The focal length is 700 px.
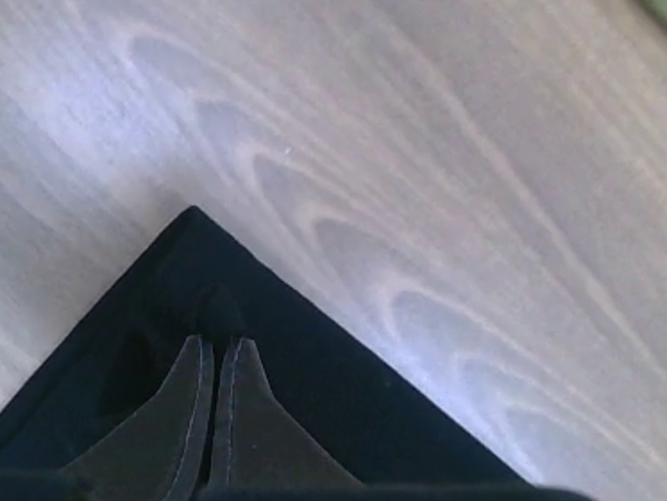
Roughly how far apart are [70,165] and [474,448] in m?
0.159

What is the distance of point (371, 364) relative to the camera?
0.742ft

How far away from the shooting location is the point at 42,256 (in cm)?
19.9

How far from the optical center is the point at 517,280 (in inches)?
9.45

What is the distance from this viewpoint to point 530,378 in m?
0.244

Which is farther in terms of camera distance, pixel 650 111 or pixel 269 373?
pixel 650 111

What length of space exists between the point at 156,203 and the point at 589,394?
0.160 m

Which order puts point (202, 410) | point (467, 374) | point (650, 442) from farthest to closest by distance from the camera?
point (650, 442) → point (467, 374) → point (202, 410)

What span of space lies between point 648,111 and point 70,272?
7.73 inches

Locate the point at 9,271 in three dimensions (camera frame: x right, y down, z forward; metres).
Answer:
(-0.096, 0.006, 0.197)

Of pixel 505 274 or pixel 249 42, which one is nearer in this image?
pixel 249 42

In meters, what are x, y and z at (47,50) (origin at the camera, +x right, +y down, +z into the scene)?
(-0.083, -0.058, 0.196)

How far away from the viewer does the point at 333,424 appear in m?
0.223

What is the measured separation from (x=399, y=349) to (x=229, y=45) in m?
0.110

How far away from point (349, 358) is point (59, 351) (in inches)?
3.53

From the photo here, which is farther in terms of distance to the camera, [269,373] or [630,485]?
[630,485]

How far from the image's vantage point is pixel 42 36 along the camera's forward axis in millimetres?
196

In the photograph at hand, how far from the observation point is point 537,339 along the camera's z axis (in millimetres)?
243

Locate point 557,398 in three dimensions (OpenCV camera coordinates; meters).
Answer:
(0.075, 0.051, 0.247)

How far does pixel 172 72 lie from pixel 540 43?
0.119 metres

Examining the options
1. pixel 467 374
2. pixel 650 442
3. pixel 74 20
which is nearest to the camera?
pixel 74 20

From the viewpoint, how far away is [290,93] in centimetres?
21.6

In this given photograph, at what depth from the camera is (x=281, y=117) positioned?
216mm
